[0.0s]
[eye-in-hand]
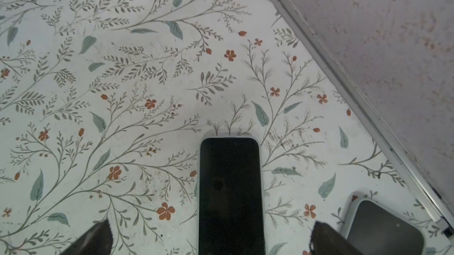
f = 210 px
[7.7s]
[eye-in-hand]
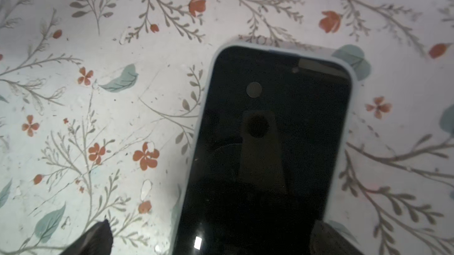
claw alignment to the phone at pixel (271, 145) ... Right: 3.2cm / up: 2.6cm.
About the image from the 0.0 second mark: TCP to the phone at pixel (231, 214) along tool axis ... 9.9cm.
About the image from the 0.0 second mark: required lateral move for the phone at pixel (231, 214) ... Right.
